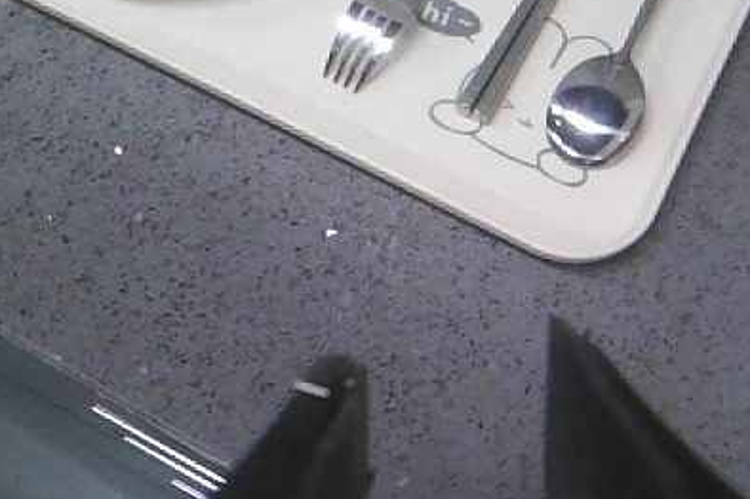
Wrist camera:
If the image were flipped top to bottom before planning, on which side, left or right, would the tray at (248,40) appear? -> Left.
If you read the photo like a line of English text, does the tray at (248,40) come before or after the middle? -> Before.
